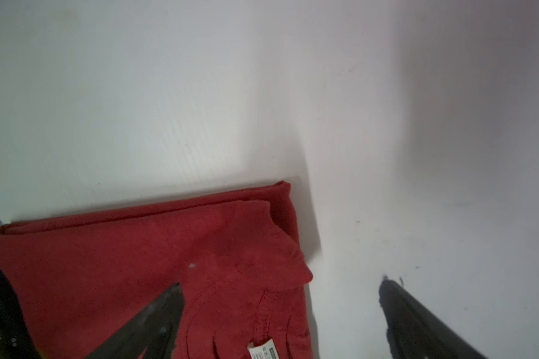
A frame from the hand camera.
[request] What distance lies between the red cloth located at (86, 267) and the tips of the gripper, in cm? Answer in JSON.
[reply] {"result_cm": 15.1}
